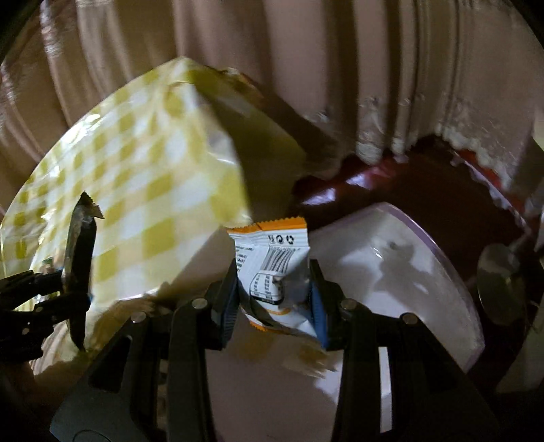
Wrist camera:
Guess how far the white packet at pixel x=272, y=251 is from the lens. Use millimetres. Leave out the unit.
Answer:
98
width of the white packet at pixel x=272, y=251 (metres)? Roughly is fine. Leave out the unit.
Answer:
0.03
